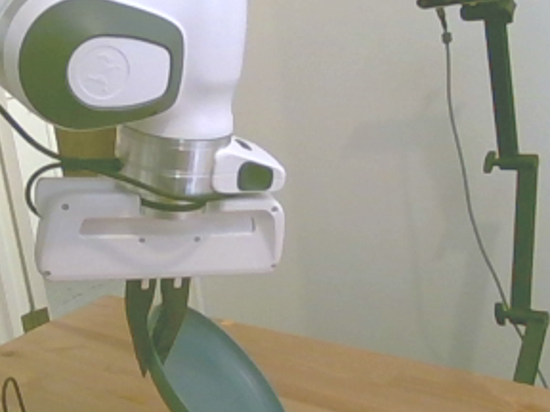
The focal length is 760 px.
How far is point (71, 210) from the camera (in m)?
0.554
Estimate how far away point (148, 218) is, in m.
0.578
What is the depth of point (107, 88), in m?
0.473
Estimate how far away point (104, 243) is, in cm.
57.2
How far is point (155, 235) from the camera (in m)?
0.583
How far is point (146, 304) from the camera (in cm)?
61.2
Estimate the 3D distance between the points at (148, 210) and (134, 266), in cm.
4.9
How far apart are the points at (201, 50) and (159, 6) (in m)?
0.042
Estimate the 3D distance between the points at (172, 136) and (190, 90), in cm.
3.5
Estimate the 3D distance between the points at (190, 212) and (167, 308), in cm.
9.5
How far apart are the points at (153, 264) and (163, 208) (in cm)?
5.2
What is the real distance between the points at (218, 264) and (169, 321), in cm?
6.5
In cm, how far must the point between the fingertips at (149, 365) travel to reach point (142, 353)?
2.5
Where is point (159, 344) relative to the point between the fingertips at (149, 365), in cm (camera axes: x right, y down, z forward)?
1.0, -2.1, -1.9
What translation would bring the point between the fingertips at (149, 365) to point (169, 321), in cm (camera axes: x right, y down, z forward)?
1.8, -4.1, -2.5
